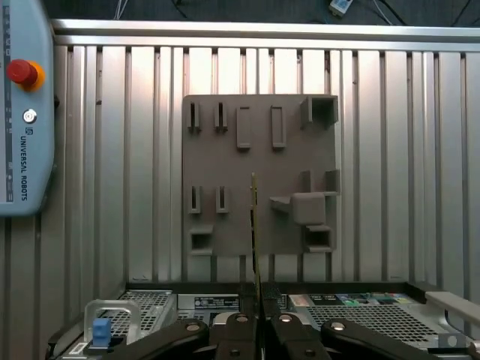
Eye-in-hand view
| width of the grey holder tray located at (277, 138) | 20 cm |
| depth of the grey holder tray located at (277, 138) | 40 cm |
